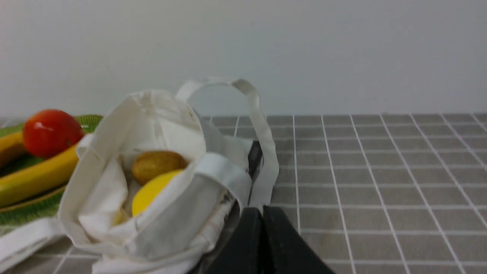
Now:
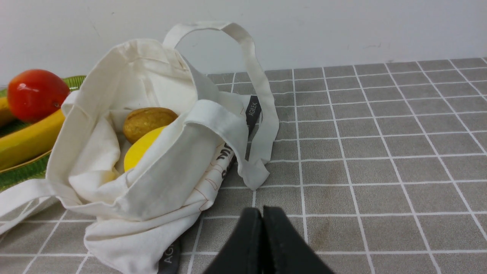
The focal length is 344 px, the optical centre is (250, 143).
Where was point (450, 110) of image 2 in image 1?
[440, 163]
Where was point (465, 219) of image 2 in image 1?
[452, 269]
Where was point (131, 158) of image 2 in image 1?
[140, 201]
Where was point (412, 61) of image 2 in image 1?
[406, 113]
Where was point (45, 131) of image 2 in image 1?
[57, 169]
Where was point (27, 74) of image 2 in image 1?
[43, 114]
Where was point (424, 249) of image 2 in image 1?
out of view
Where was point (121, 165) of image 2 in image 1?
[128, 205]
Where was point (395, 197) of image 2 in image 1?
[387, 245]
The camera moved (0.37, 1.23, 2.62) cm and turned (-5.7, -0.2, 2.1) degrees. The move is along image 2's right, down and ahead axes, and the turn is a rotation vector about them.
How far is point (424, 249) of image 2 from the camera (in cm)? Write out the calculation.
Match in image 1: out of view, so can't triangulate
Depth ~ 28.2 cm
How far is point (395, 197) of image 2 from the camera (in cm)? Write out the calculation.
Match in image 1: (387, 245)
Lens distortion: small
Corrected for the turn = (387, 245) rotated by (5.7, 0.2, -2.1) degrees = (388, 204)
Parallax in x = 388 - 395 = -7 px, too small to triangulate
Depth ~ 33.1 cm
